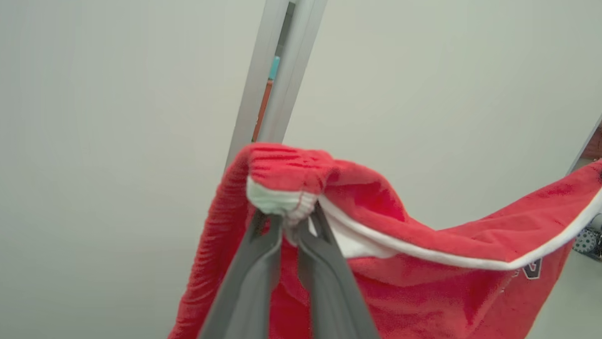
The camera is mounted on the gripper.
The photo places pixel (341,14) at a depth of 44.4 centimeters.
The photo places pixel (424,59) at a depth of 54.1 centimeters.
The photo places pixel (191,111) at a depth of 39.9 centimeters.
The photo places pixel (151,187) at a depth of 41.2 centimeters.
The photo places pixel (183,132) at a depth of 40.4 centimeters.
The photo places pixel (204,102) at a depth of 40.2 centimeters.
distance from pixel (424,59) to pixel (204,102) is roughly 37.9 centimeters
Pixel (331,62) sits 46.6 centimeters from the camera.
